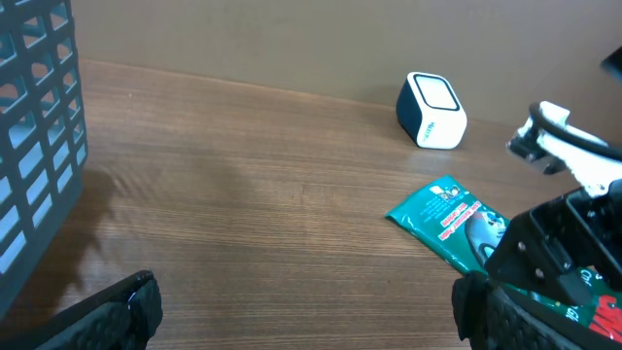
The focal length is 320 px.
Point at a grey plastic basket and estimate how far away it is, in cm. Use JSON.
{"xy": [44, 149], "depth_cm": 22.9}
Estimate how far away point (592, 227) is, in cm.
20.7
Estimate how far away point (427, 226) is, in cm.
36.3
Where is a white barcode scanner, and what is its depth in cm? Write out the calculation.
Pixel: (429, 108)
Endpoints: (397, 110), (463, 110)
Size in pixels = 463 - 397 = 66 px
Real size ≈ 11.1 cm
Distance = focal length × real size / size in pixels = 320 × 11.1 / 66 = 53.8 cm
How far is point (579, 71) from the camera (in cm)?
64.4
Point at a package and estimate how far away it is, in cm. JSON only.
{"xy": [459, 227], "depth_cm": 37.2}
